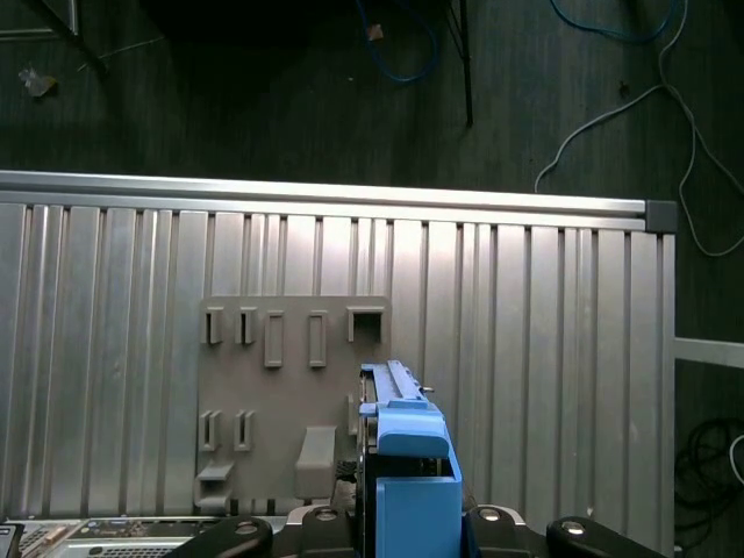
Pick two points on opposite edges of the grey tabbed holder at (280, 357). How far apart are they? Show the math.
Real size ≈ 21.6 cm
Edges: (292, 297), (292, 498)
Size in pixels = 498 - 297 = 201 px
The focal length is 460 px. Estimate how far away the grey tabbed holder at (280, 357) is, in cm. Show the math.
Distance = focal length · real size / size in pixels = 460 · 21.6 / 201 = 49.4 cm
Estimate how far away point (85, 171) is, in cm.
131.5
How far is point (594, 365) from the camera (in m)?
0.52
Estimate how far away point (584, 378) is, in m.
0.52
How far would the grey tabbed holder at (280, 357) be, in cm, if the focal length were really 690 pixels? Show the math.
Distance = focal length · real size / size in pixels = 690 · 21.6 / 201 = 74.1 cm
